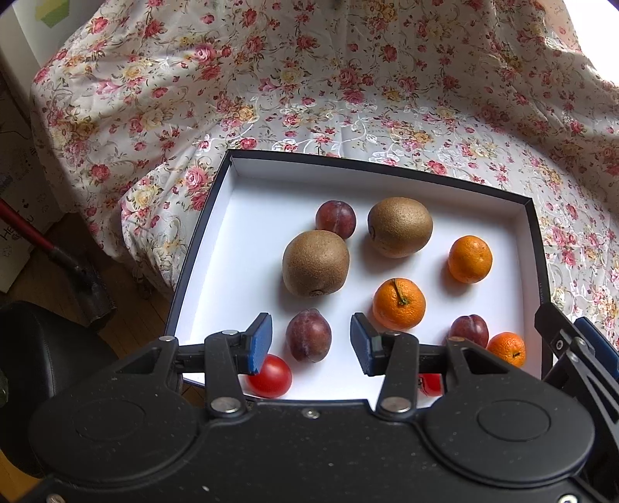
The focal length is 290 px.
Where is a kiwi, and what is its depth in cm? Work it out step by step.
Location: (317, 259)
Edges: (282, 263), (349, 263)
Size in pixels = 349 - 282 = 67 px
Actual size ≈ 4.9 cm
Distance = focal length * actual size / size in pixels = 290 * 4.9 / 67 = 21.2 cm
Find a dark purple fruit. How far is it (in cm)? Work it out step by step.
Location: (336, 217)
Edges: (317, 211), (355, 225)
Size in pixels = sqrt((355 - 317)^2 + (225 - 211)^2) = 40 px
Actual size ≈ 3.4 cm
Distance = focal length * actual size / size in pixels = 290 * 3.4 / 40 = 24.6 cm
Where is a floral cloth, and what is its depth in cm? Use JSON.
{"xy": [482, 91], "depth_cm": 33.0}
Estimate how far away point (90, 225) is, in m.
0.28
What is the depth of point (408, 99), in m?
0.35
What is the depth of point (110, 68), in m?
0.20
